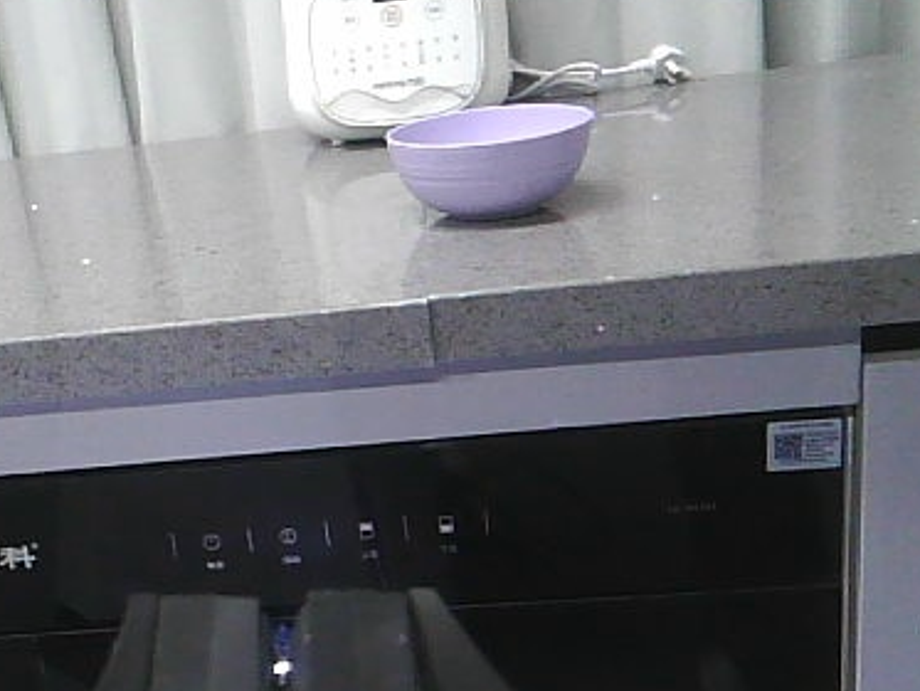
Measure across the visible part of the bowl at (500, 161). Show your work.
Actual span ~ 11.5 cm
Endpoints: (397, 170), (582, 155)
Span in the image = sqrt((582 - 397)**2 + (170 - 155)**2) = 186 px
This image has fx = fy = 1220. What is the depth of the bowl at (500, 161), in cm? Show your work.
Depth = focal length * actual span / span in the image = 1220 * 11.5 / 186 = 75.4 cm
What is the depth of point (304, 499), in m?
0.729
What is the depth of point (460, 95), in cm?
106.4
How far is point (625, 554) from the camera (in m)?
0.719
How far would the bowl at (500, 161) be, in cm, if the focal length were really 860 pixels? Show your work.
Depth = focal length * actual span / span in the image = 860 * 11.5 / 186 = 53.2 cm
